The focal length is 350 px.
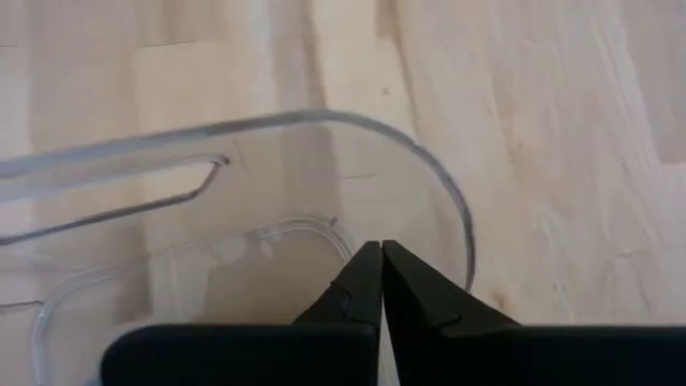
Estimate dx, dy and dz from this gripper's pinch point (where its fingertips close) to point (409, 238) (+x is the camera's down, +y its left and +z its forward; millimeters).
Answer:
(4, -23, 66)

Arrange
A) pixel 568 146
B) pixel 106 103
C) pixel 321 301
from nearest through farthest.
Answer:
pixel 321 301, pixel 106 103, pixel 568 146

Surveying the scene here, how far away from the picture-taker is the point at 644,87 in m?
0.202

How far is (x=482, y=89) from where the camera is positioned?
19.0cm

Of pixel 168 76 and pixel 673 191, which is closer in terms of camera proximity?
pixel 168 76

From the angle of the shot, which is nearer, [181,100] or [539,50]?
[181,100]

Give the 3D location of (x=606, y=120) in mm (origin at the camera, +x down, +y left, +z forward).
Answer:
(-43, -152, 197)

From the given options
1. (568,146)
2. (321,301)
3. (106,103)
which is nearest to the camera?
(321,301)

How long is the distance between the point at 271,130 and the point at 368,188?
0.057 m

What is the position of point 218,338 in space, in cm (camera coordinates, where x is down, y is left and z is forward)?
(1.5, 1.3, 3.5)

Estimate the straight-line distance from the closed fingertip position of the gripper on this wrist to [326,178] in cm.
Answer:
7.3

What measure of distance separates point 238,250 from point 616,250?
20.3 cm

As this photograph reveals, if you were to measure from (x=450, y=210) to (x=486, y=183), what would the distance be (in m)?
0.025

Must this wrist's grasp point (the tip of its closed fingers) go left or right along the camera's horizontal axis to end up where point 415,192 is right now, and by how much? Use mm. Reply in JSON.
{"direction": "right", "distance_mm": 26}

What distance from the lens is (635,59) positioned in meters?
0.204

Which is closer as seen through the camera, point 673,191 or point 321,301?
point 321,301

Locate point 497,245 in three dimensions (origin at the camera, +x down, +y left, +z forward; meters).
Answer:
(0.026, -0.081, 0.180)

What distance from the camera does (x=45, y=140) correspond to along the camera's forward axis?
16.0 cm

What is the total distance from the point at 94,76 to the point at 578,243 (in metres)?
0.264

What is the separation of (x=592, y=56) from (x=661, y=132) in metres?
0.061

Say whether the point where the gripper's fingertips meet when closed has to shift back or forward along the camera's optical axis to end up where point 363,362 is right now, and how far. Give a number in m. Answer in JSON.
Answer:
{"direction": "back", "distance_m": 0.074}

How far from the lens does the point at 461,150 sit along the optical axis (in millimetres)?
184

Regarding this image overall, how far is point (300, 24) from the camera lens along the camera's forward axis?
7.17 inches

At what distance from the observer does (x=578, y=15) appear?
20.3 cm

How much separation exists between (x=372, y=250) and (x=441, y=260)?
3.63 inches

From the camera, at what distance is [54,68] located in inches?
6.48

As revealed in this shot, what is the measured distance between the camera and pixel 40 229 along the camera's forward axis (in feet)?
0.511
